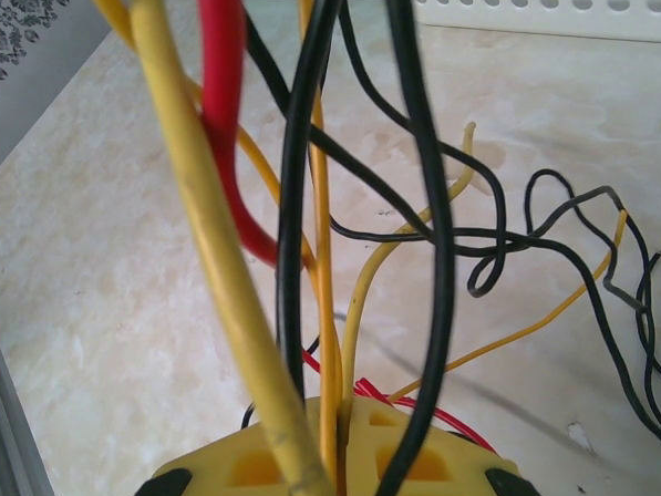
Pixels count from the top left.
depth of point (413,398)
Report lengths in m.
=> 0.174 m
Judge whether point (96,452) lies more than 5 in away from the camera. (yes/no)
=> Yes
